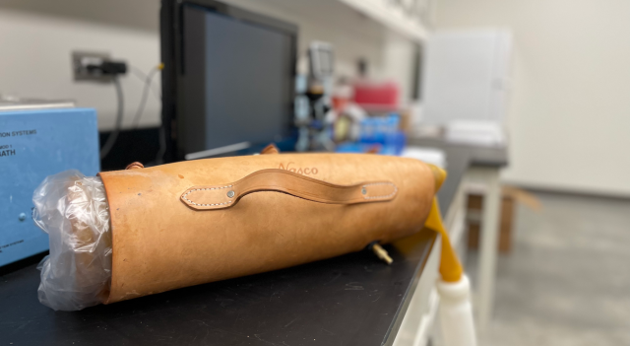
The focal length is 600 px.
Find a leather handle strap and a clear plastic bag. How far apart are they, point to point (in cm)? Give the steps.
Leather handle strap: at (286, 186), depth ~ 63.8 cm
Clear plastic bag: at (74, 241), depth ~ 58.1 cm
Gap in the image plane ~ 21.1 cm
Depth gap = 63.8 - 58.1 = 5.7 cm
Distance = sqrt(gap in the image plane**2 + depth gap**2) = sqrt(21.1**2 + 5.7**2) = 21.9 cm
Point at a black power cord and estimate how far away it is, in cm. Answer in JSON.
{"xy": [114, 75], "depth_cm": 119.8}
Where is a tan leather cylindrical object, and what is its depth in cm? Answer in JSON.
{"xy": [254, 216], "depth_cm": 64.8}
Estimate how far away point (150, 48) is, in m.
1.297
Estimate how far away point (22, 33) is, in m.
0.998
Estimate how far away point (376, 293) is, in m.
0.675
